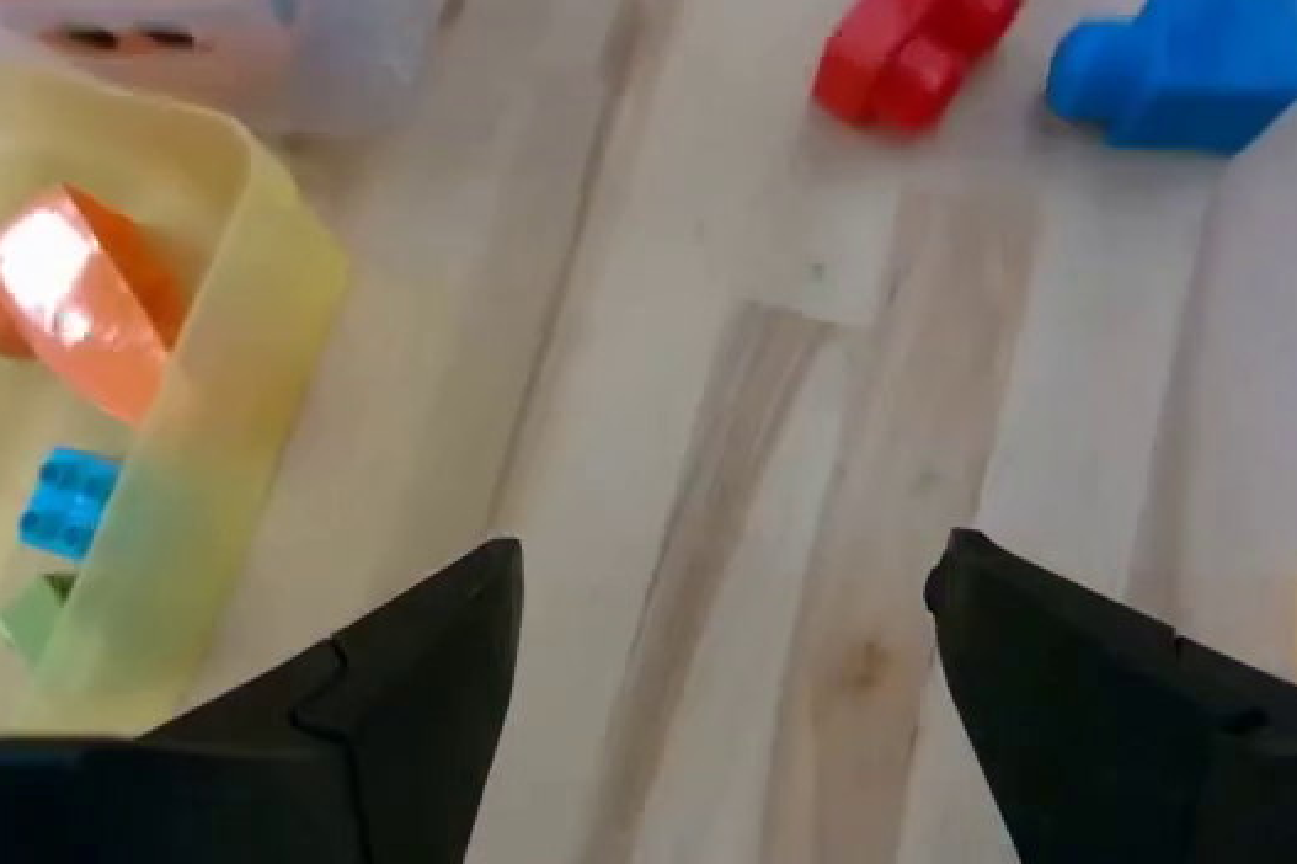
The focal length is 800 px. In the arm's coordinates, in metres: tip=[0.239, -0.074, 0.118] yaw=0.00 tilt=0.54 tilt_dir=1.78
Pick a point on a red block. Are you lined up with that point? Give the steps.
Red block: at (926, 25)
Going straight down, the gripper lands at: (743, 570)
Gap right in the picture ≈ 0.059 m
Gap up in the picture ≈ 0.158 m
Picture right, in the arm's axes = (cos(yaw), sin(yaw)) = (cos(0.00), sin(0.00)) = (1.000, 0.000)
Picture up, in the arm's axes = (-sin(yaw), cos(yaw)) = (0.000, 1.000)
Move = gap right * picture right + gap up * picture up = 0.059 * (1.000, 0.000) + 0.158 * (0.000, 1.000) = (0.059, 0.158) m
Target = tip + move = (0.239, -0.074) + (0.059, 0.158) = (0.298, 0.084) m
Length of the move = sqrt(0.059^2 + 0.158^2) = 0.169 m
Lined up (within 0.02 m)? 0.169 >= 0.02, so no
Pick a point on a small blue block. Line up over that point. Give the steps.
Small blue block: at (79, 473)
Going straight down, the gripper lands at: (743, 570)
Gap right in the picture ≈ -0.213 m
Gap up in the picture ≈ 0.031 m
Picture right, in the arm's axes = (cos(yaw), sin(yaw)) = (cos(0.00), sin(0.00)) = (1.000, 0.000)
Picture up, in the arm's axes = (-sin(yaw), cos(yaw)) = (0.000, 1.000)
Move = gap right * picture right + gap up * picture up = -0.213 * (1.000, 0.000) + 0.031 * (0.000, 1.000) = (-0.213, 0.031) m
Target = tip + move = (0.239, -0.074) + (-0.213, 0.031) = (0.026, -0.043) m
Length of the move = sqrt((-0.213)^2 + 0.031^2) = 0.215 m
Lined up to begin with (within 0.02 m)? 0.215 >= 0.02, so no
